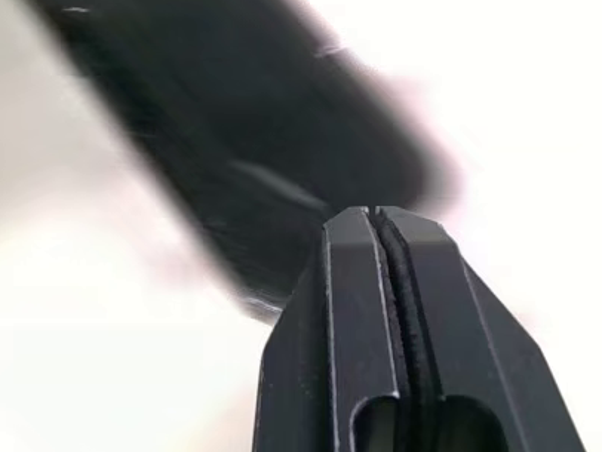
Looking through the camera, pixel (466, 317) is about 7 centimetres away.
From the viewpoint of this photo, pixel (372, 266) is 7 centimetres away.
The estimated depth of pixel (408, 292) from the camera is 7 centimetres.
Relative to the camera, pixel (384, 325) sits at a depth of 7 centimetres.
